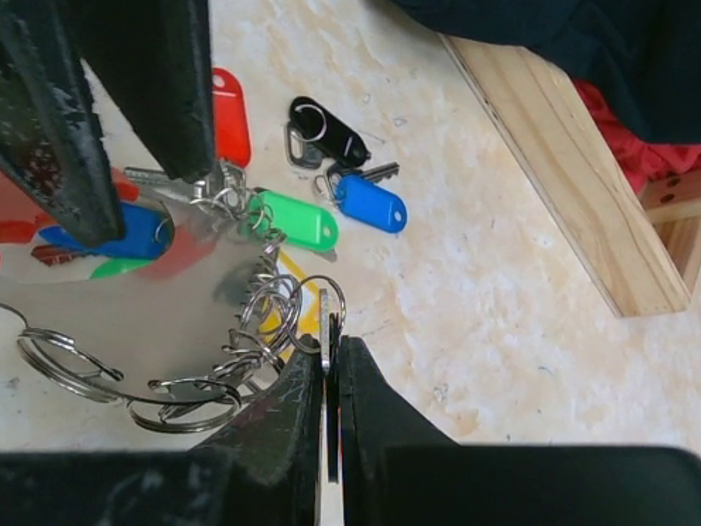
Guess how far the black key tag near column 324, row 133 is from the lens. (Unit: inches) 10.9 inches
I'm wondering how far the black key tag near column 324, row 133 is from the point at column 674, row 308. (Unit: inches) 11.3 inches
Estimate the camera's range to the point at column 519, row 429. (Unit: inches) 13.3 inches
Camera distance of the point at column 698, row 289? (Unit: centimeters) 53.5 centimeters
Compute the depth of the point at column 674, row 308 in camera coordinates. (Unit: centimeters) 39.1 centimeters
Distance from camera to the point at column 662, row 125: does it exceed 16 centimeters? Yes
